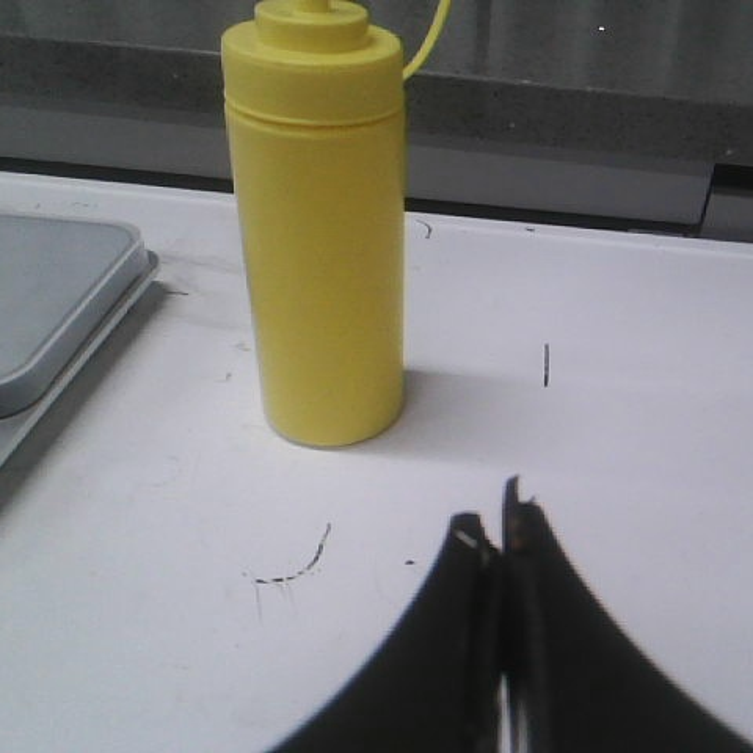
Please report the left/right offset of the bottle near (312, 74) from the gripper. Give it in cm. 5.8 centimeters left
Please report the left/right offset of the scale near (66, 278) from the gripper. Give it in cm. 20.0 centimeters left
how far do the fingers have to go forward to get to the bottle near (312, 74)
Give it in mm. 160 millimeters
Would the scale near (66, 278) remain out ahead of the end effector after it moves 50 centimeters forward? no
